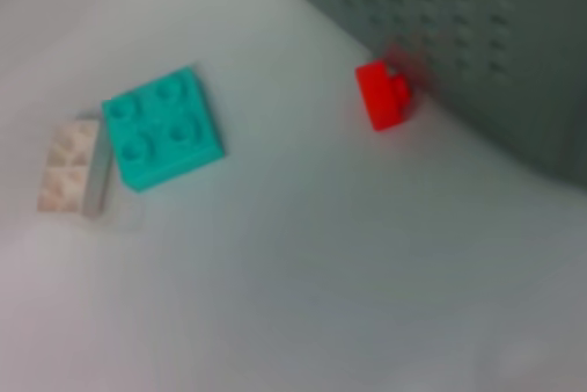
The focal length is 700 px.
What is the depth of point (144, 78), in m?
0.24
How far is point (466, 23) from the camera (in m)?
0.15
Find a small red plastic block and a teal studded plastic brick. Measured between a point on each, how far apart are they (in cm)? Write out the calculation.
Small red plastic block: at (387, 92), depth ≈ 21.3 cm
Teal studded plastic brick: at (160, 123), depth ≈ 22.6 cm
Offset in the image plane ≈ 7.3 cm
Depth offset = 22.6 - 21.3 = 1.3 cm
Straight-line distance = √(offset in the image plane² + depth offset²) = √(7.3² + 1.3²) = 7.4 cm
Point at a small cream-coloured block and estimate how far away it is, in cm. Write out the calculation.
Location: (78, 161)
Edges: (68, 212), (86, 120)
Size in pixels = √((86 - 68)² + (212 - 120)²) = 94 px
Real size ≈ 3.1 cm
Depth = focal length · real size / size in pixels = 700 · 3.1 / 94 = 23.1 cm
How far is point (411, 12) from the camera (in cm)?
16.6
